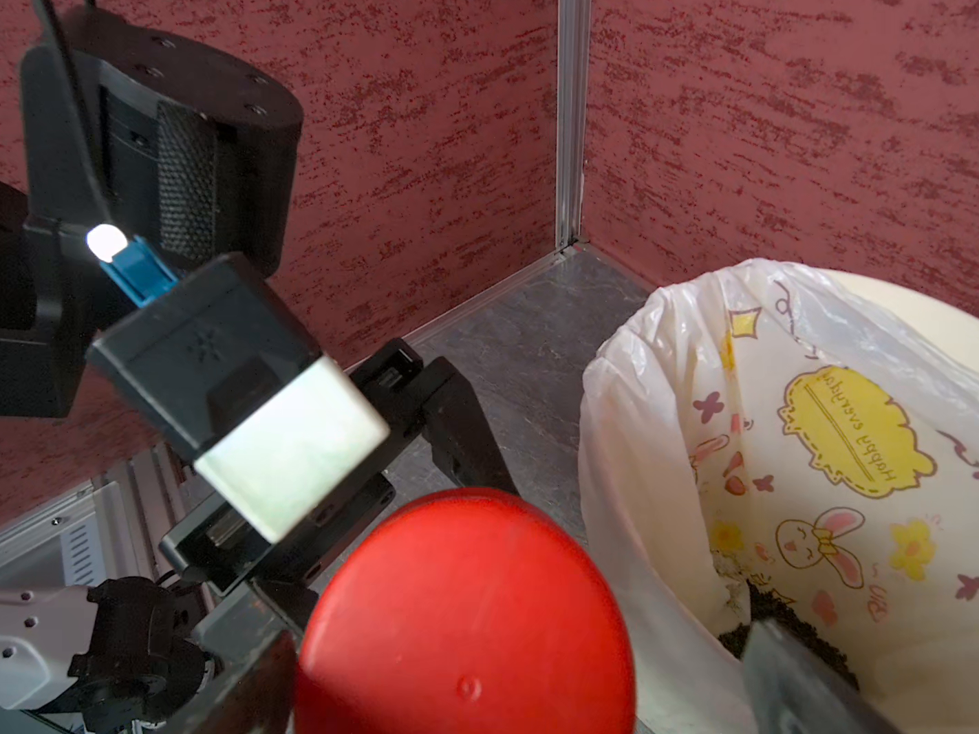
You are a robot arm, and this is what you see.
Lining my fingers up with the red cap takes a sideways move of one centimetre to the left.
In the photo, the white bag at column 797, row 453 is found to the right of the gripper.
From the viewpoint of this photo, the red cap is eight centimetres away.
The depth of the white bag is thirty-four centimetres.
